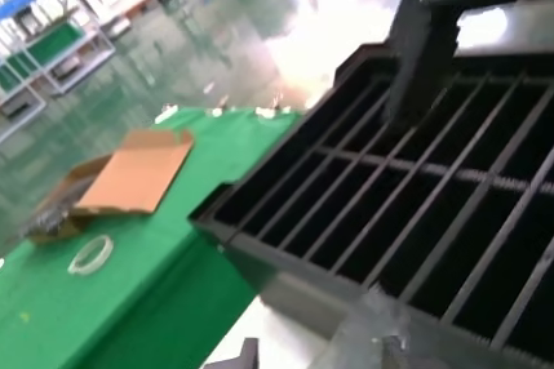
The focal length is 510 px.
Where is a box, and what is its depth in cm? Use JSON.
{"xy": [131, 179], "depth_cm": 110.0}
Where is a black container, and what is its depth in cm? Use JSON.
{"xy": [541, 222], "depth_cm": 39.4}
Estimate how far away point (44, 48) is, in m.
5.81
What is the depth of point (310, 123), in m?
0.61
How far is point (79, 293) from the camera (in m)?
0.91
